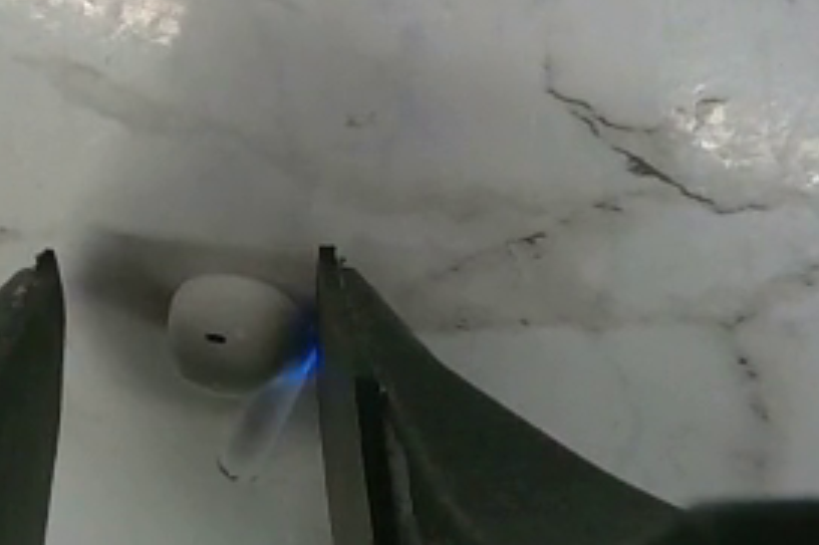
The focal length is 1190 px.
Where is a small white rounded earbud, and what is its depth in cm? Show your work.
Position in the image: (239, 326)
Endpoints: (237, 275), (237, 395)
Apparent size = 395 − 275 = 120 px
Actual size ≈ 1.5 cm
Depth = focal length × actual size ÷ apparent size = 1190 × 1.5 ÷ 120 = 14.9 cm
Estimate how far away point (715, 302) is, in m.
0.143
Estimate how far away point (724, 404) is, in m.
0.147
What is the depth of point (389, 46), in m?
0.139
